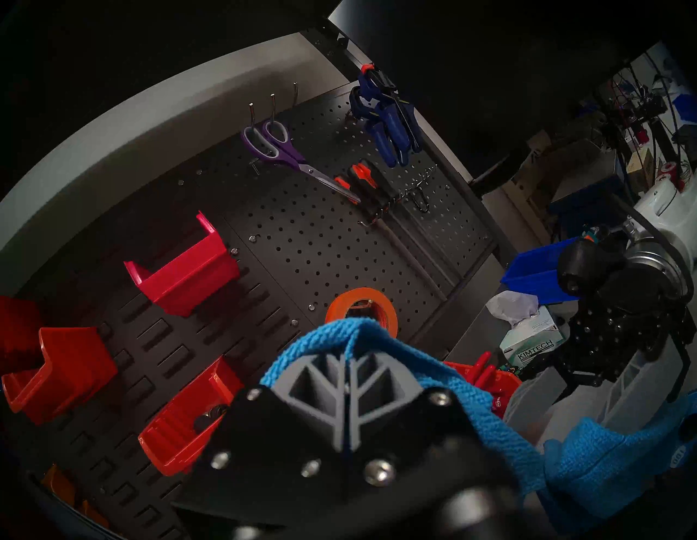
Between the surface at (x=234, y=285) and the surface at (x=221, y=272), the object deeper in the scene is the surface at (x=234, y=285).
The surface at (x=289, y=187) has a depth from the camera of 0.477m.
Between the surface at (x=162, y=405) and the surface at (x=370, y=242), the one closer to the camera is the surface at (x=162, y=405).
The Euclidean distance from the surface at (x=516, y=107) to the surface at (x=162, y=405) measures 0.662m.
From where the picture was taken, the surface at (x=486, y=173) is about 0.565m away.
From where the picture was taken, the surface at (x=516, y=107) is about 0.327m away.
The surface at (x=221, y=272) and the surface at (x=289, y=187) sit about 0.224m from each other.
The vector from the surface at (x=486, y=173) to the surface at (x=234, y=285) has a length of 0.570m.
